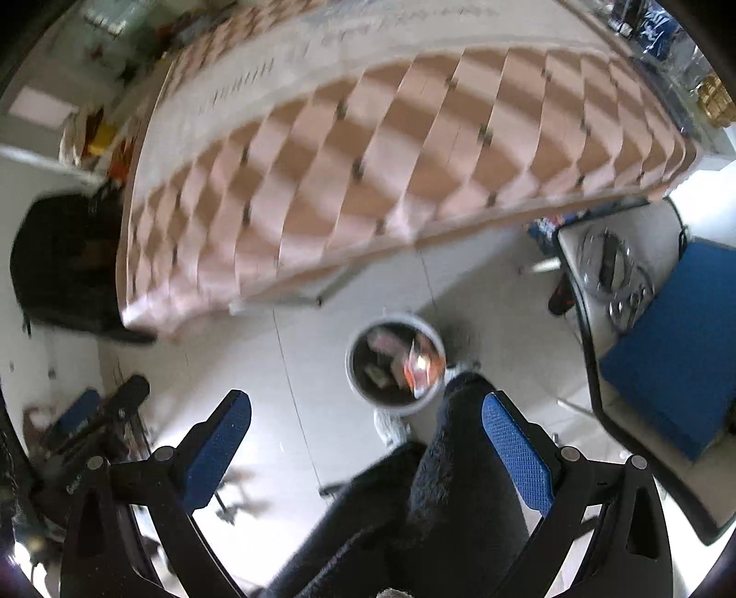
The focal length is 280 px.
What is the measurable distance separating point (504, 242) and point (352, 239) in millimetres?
777

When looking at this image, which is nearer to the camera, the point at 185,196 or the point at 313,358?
the point at 185,196

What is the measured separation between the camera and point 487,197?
232 mm

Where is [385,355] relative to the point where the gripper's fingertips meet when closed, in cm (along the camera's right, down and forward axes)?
(5.8, 8.6, 70.8)

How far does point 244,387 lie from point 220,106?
3.491 ft

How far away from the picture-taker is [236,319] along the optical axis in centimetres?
111.5

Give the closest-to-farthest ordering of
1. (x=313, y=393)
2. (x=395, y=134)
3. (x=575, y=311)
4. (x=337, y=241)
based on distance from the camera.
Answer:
(x=395, y=134), (x=337, y=241), (x=575, y=311), (x=313, y=393)

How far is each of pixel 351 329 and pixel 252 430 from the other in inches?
25.07

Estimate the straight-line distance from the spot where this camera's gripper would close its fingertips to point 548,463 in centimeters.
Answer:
8.6

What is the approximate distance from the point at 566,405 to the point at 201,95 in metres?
1.248

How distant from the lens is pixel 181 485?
0.054 m

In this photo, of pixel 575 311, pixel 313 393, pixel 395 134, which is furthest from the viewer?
pixel 313 393

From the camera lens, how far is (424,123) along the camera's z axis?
20.7 centimetres

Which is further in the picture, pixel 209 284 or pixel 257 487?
pixel 257 487

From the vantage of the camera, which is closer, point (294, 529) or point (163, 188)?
point (163, 188)

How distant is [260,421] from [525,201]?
3.860ft

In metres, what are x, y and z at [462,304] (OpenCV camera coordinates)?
(0.319, -0.032, 0.894)

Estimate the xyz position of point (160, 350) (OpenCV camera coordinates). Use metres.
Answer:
(-1.134, 0.197, 1.262)

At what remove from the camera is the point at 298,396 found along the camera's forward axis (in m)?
1.033

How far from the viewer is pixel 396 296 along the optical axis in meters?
0.950

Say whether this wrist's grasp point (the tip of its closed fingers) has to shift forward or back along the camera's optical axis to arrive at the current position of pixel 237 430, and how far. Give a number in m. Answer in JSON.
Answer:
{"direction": "back", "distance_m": 0.035}

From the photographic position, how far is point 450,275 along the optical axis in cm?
90.7

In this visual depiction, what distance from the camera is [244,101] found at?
0.267 m

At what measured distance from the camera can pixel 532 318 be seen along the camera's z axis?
2.728 feet

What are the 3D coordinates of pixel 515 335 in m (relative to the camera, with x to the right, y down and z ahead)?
(0.497, 0.068, 0.846)

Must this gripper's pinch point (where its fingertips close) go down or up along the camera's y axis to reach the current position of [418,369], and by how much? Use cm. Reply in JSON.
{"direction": "down", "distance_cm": 9.2}

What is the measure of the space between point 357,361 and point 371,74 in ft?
2.096
